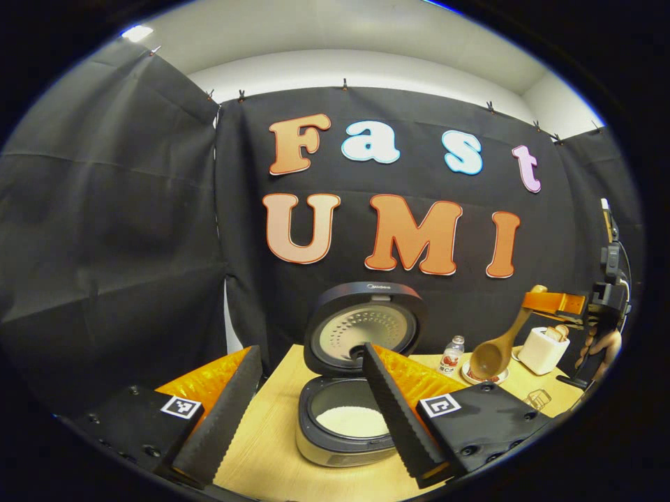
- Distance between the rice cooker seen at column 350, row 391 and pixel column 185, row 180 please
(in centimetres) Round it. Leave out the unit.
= 93
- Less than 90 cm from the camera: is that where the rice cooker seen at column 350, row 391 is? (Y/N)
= Y.
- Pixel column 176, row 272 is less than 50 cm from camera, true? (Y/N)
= N.
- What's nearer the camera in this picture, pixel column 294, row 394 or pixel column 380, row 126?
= pixel column 294, row 394
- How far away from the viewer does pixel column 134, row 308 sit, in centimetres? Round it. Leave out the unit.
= 42
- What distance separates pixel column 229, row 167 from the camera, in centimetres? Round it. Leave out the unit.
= 86
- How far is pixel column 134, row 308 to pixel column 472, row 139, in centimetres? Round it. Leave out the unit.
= 144
